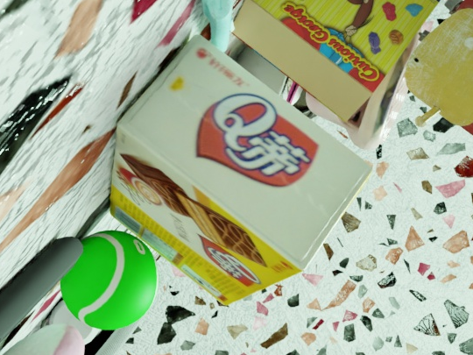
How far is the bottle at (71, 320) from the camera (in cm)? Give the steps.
Opposite edges: (52, 309), (91, 341)
True size ≈ 4.8 cm
Size in pixels = √((91 - 52)² + (341 - 309)²) = 50 px
Focal length ≈ 800 px
Distance = focal length · true size / size in pixels = 800 · 4.8 / 50 = 76.8 cm
